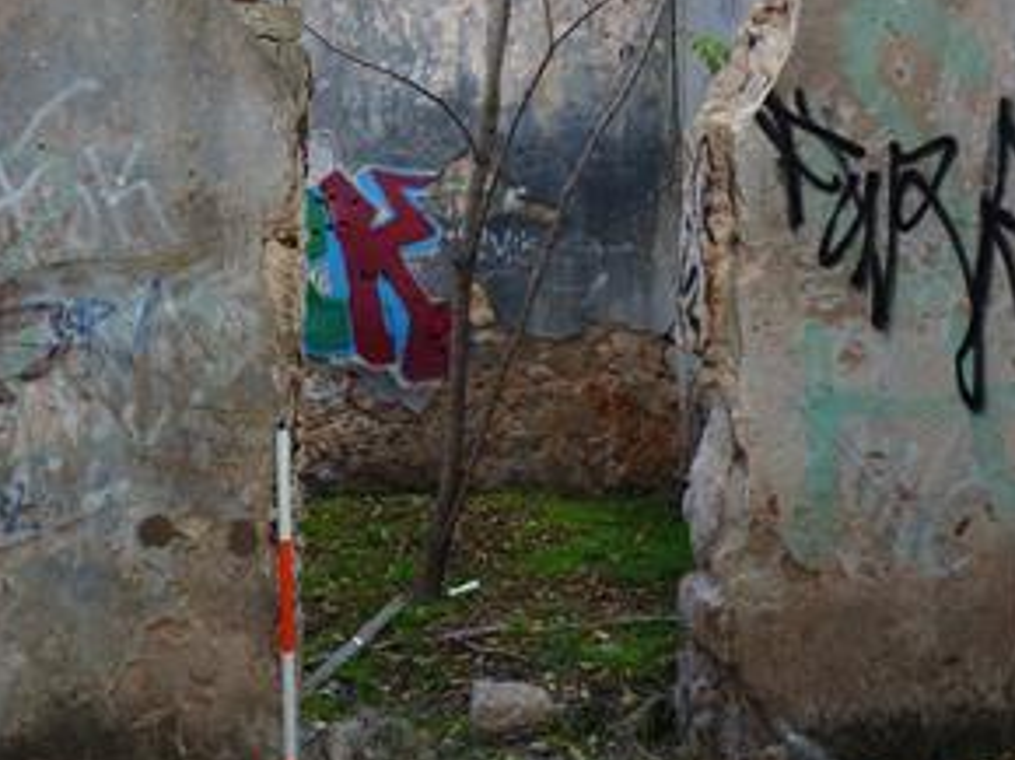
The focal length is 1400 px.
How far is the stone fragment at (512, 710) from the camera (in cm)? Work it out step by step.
Opposite edges: (467, 706), (557, 711)
True size ≈ 26.4 cm
Size in the image = √((557 − 467)² + (711 − 706)²) = 90 px
Distance from the camera = focal length × true size ÷ size in the image = 1400 × 26.4 ÷ 90 = 410.7 cm
